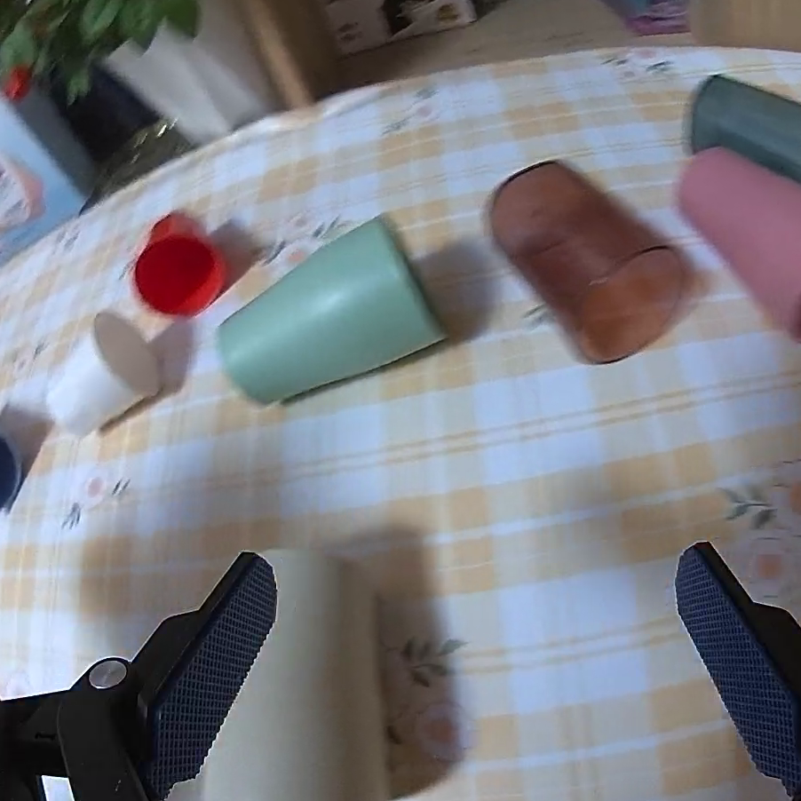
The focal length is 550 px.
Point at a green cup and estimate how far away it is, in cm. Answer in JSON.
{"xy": [353, 311], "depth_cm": 24.5}
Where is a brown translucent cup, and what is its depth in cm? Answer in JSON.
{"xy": [610, 279], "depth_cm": 21.6}
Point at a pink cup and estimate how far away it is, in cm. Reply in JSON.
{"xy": [797, 250], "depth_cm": 21.1}
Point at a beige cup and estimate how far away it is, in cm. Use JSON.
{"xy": [299, 751], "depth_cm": 15.3}
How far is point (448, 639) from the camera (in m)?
0.222
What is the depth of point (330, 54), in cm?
52.6
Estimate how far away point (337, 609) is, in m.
0.190
